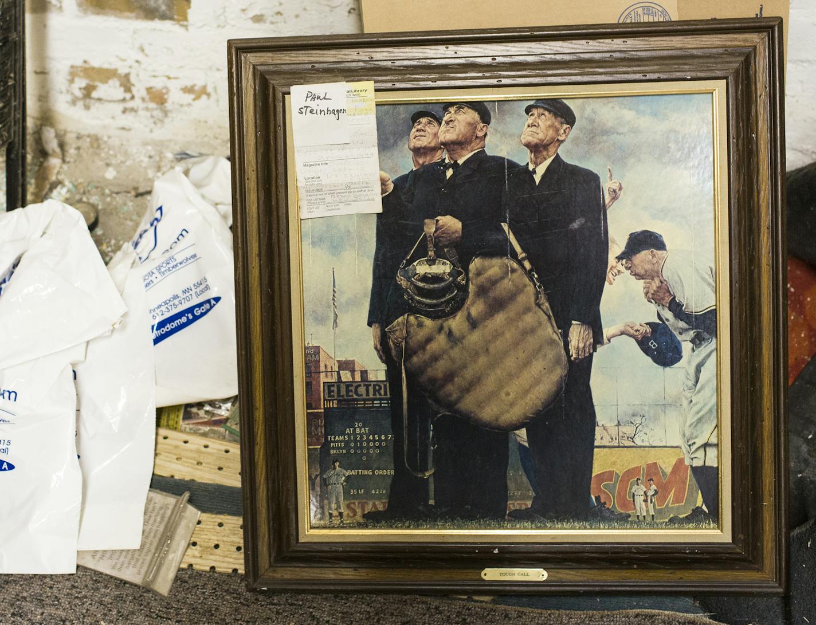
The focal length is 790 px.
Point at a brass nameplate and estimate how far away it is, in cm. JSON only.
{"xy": [514, 574], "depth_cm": 88.4}
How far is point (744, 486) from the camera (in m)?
0.869
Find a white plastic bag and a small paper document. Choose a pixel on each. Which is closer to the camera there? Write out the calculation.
White plastic bag: pixel (117, 428), depth ≈ 99.6 cm
Small paper document: pixel (335, 148), depth ≈ 87.6 cm
Comparison: 87.6 < 99.6
Closer: small paper document
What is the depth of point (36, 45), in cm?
109.4
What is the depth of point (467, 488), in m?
0.891
